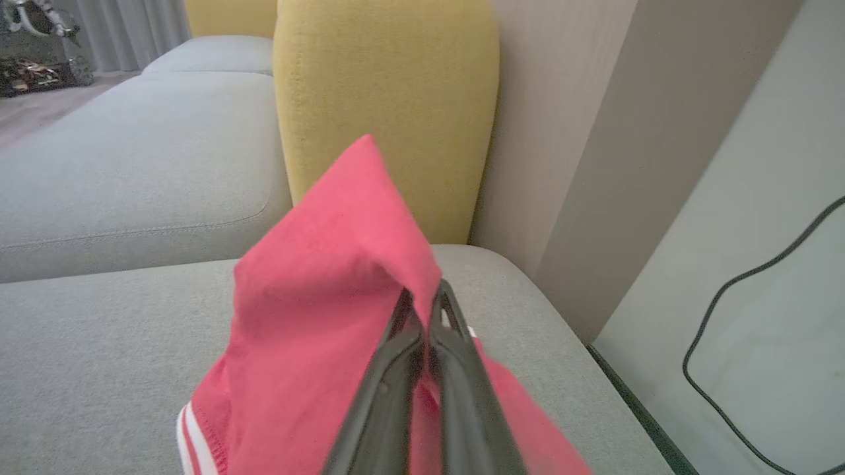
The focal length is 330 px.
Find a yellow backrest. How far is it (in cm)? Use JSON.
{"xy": [385, 63], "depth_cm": 38.7}
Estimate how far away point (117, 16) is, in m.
2.469
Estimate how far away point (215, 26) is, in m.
2.131
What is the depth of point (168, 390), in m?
0.242
